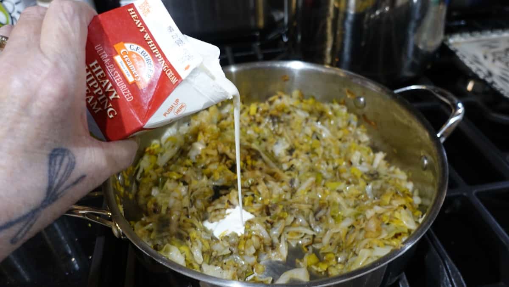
Q: Check whether the pan handle @ x=447, y=99 lies at a greater depth than pixel x=317, y=36.
A: nope
Q: Estimate, in the real 3D scene, the distance from pixel x=367, y=155 to the pan handle @ x=447, y=99. Answer in a sentence.
A: From pixel x=367, y=155 to the pan handle @ x=447, y=99 it is 10.8 cm.
Q: Is pixel x=79, y=243 located more distant from the camera compared to pixel x=367, y=155?
A: nope
Q: From the camera's point of view, is pixel x=464, y=59 more than 30 cm away?
A: yep
Q: Any idea how far pixel x=317, y=36 is from pixel x=79, y=243? Answer in a sentence.
A: A straight line from pixel x=317, y=36 to pixel x=79, y=243 would be 31.8 cm long.
